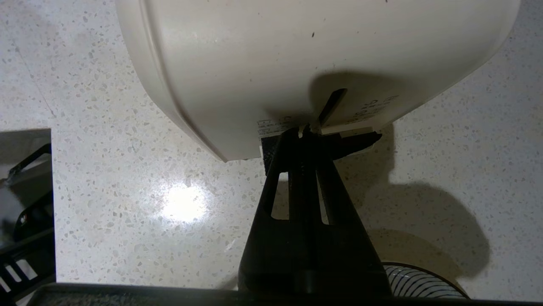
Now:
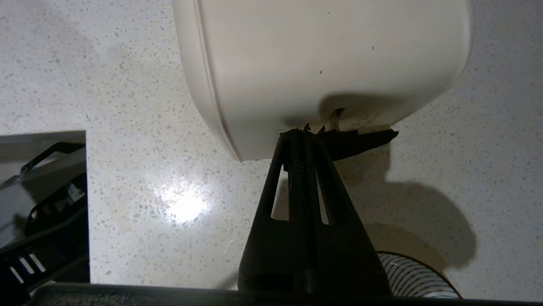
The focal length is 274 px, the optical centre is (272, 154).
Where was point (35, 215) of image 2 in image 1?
[24, 220]
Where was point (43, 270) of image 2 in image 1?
[33, 277]
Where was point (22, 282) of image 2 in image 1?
[8, 290]
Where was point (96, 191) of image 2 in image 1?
[63, 198]
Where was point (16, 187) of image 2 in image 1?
[4, 190]
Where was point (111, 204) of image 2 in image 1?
[81, 212]
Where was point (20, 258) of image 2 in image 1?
[6, 266]
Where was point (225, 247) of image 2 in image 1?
[212, 258]
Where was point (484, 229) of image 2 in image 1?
[504, 234]
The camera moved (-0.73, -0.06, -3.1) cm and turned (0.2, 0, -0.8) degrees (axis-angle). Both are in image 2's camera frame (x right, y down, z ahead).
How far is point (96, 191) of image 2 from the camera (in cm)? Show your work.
Same point in image 1: (63, 198)
Lens distortion: small
Without the rotation = (63, 198) rotated by (-0.2, 0, 0.8) degrees = (62, 196)
Disparity in x = 62 - 96 = -34 px
Pixels from centre = 62 - 272 = -210 px
Depth = (focal length * move right - pixels from centre * move ahead) / disparity = (274 * (-0.73) - (-210) * (-3.1)) / (-34) = (-200.02 - 651) / (-34) = -851.02 / (-34) = 25.0 cm
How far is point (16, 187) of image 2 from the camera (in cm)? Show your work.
Same point in image 1: (4, 190)
Lens distortion: small
Without the rotation = (4, 190) rotated by (-0.2, 0, 0.8) degrees = (3, 187)
Disparity in x = 3 - 16 = -13 px
Pixels from centre = 3 - 272 = -269 px
Depth = (focal length * move right - pixels from centre * move ahead) / disparity = (274 * (-0.73) - (-269) * (-3.1)) / (-13) = (-200.02 - 833.9) / (-13) = -1033.92 / (-13) = 79.5 cm
